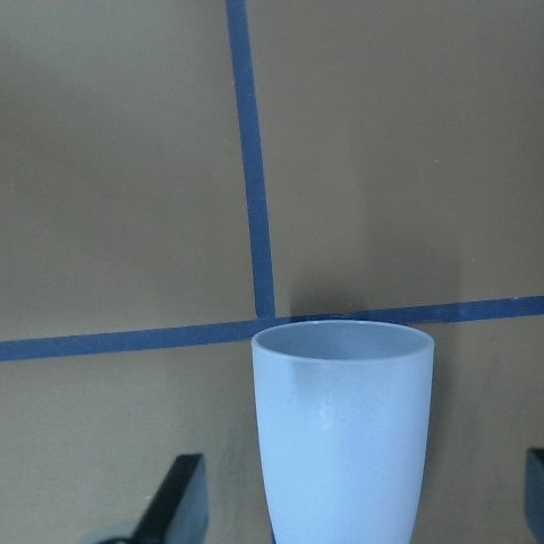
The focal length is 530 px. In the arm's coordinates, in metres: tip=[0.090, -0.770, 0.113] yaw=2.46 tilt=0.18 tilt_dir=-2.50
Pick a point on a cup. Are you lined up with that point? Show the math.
Cup: at (345, 385)
Where the gripper would land: (352, 436)
Error right in the image ≈ -0.002 m
Error up in the image ≈ 0.019 m
Image right, in the arm's axes = (cos(yaw), sin(yaw)) = (cos(2.46), sin(2.46)) = (-0.777, 0.630)
Image up, in the arm's axes = (-sin(yaw), cos(yaw)) = (-0.630, -0.777)
Move = error right × image right + error up × image up = -0.002 × (-0.777, 0.630) + 0.019 × (-0.630, -0.777) = (-0.010, -0.016) m
Goal = tip + move = (0.090, -0.770) + (-0.010, -0.016) = (0.080, -0.786) m
Distance to move = √((-0.010)² + (-0.016)²) = 0.019 m
Lined up (within 0.02 m)? 0.019 < 0.02, so yes
